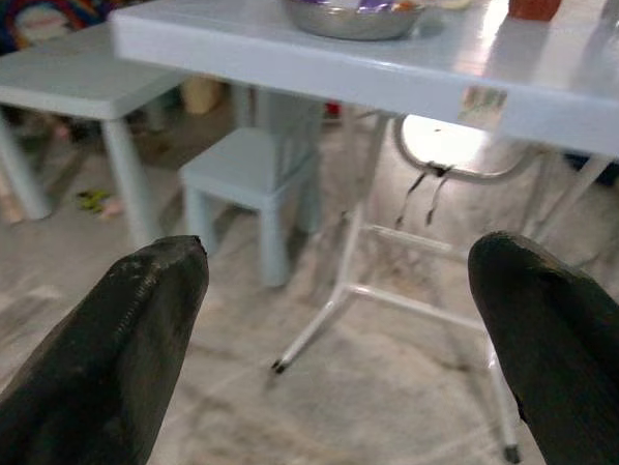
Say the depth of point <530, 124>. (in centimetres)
31.5 cm from the camera.
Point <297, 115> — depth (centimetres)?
It's roughly 100.7 cm from the lens.
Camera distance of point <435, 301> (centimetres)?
It's about 107.2 cm away.
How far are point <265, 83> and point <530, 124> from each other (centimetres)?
They're about 22.3 cm apart.
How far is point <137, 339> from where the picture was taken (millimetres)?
Point <137, 339> sits about 63 mm away.
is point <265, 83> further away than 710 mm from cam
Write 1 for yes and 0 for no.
0
